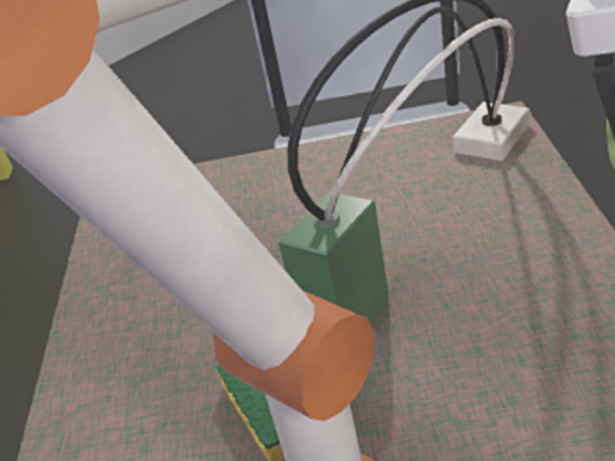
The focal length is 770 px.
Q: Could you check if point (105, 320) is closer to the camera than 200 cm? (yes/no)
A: yes
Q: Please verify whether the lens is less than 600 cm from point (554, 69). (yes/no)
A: yes
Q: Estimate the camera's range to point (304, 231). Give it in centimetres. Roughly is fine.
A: I'd say 69 cm.
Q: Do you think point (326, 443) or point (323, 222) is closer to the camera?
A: Point (326, 443) is the nearer one.
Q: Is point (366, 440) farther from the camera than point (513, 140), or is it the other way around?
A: I'd go with point (513, 140).
